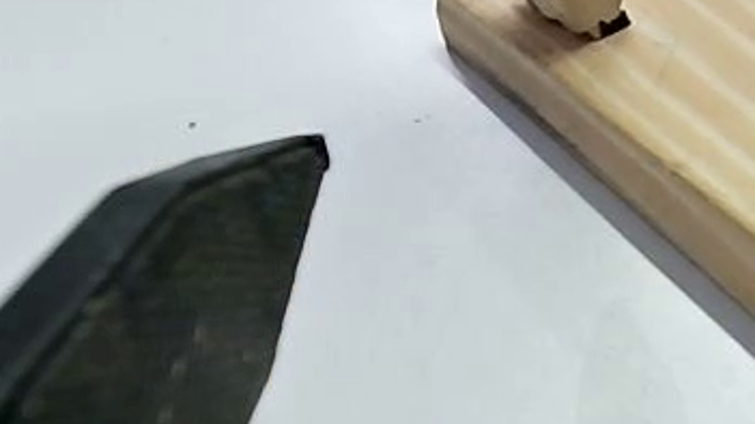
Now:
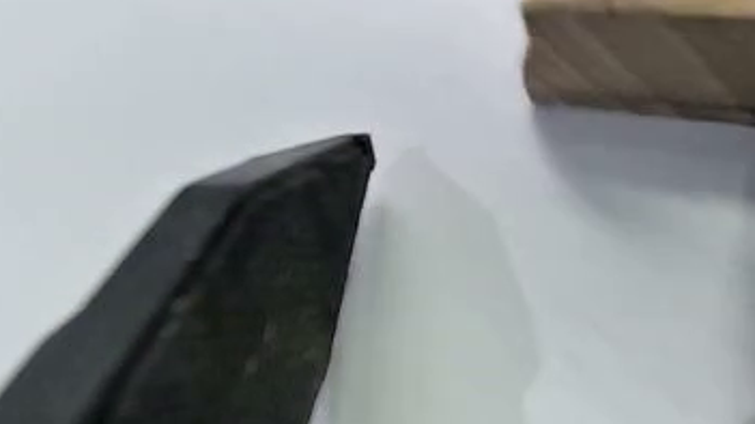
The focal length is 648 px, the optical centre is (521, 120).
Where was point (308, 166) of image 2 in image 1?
on the gripper
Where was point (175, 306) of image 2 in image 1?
on the gripper
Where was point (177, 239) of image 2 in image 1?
on the gripper
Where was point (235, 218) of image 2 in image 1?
on the gripper
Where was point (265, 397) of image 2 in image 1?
on the gripper
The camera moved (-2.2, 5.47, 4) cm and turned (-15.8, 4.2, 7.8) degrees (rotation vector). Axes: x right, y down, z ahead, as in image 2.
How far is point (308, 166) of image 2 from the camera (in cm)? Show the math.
Match in image 1: it moves with the camera, so can't triangulate
Depth by eye ~ 8.0 cm
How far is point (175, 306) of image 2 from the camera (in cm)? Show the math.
Match in image 1: it moves with the camera, so can't triangulate
Depth by eye ~ 5.7 cm
